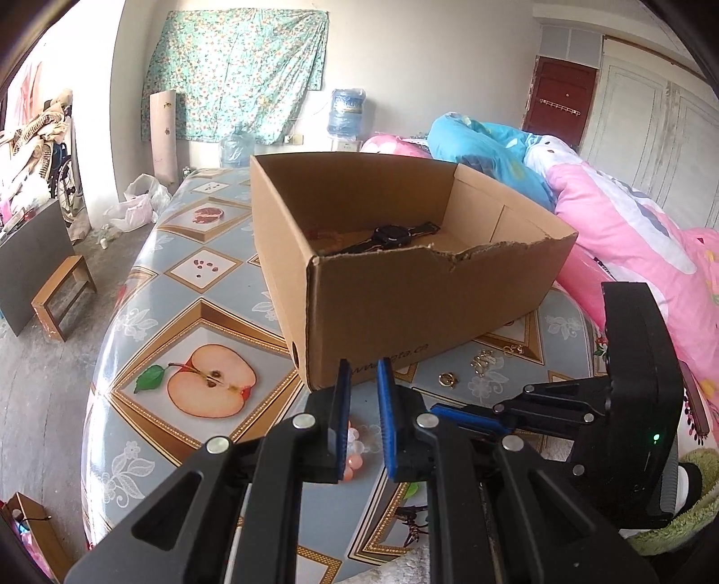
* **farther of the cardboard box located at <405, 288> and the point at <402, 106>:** the point at <402, 106>
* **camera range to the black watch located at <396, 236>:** 34.2 cm
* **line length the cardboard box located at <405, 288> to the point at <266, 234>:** 12.6 cm
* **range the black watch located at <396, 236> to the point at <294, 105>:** 202.1 cm
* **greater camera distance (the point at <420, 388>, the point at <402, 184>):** the point at <402, 184>
